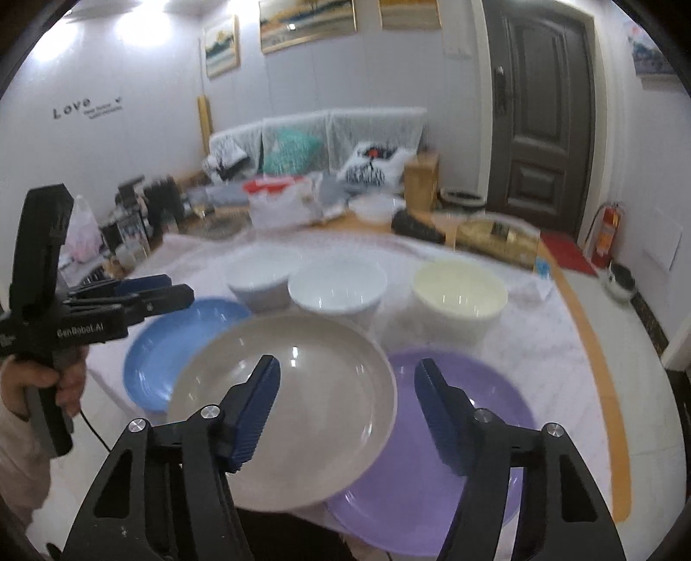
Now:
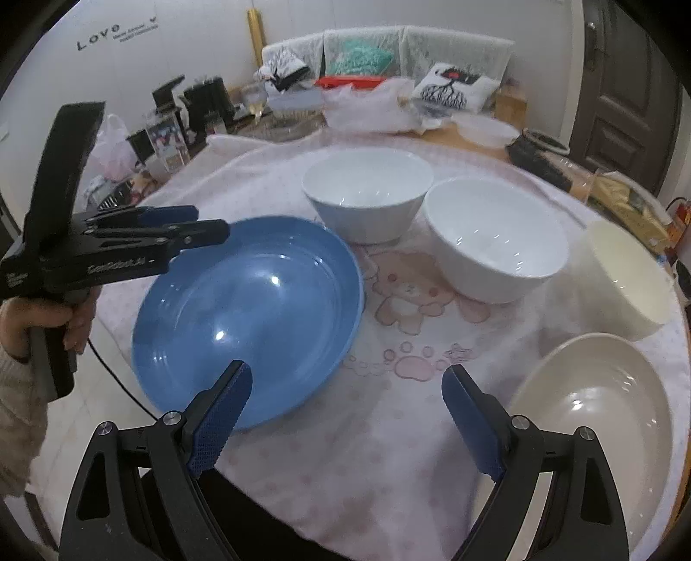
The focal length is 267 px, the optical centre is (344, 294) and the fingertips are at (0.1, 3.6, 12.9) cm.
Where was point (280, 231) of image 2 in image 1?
[214, 309]
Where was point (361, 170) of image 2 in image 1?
[264, 263]
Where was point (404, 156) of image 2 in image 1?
[289, 250]
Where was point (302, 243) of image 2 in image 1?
[228, 317]
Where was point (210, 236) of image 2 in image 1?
[173, 302]
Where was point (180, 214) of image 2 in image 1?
[151, 283]
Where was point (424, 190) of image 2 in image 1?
[295, 273]
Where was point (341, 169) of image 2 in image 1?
[251, 265]
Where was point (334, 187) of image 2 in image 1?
[245, 278]
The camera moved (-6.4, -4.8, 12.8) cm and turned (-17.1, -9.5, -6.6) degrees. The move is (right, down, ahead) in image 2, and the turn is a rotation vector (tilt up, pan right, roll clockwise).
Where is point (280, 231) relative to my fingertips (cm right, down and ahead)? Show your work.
Match in image 1: (214, 309)
Lens distortion: too large to triangulate
Estimated depth ≈ 24.5 cm
Right of the camera ≈ -6.1 cm
Down from the camera ≈ -6.0 cm
From the fingertips = (right, down, depth) − fingertips = (-6.1, -6.0, 24.5) − (0.1, 3.6, 12.9) = (-6.2, -9.6, 11.6) cm
Between the fingers? no
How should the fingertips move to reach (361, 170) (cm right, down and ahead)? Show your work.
Match in image 1: (264, 263)
Lens distortion: too large to triangulate
Estimated depth ≈ 25.9 cm
Right of the camera ≈ 1.8 cm
Down from the camera ≈ -13.1 cm
From the fingertips = (right, down, depth) − fingertips = (1.8, -13.1, 25.9) − (0.1, 3.6, 12.9) = (1.7, -16.7, 13.0) cm
Between the fingers? no
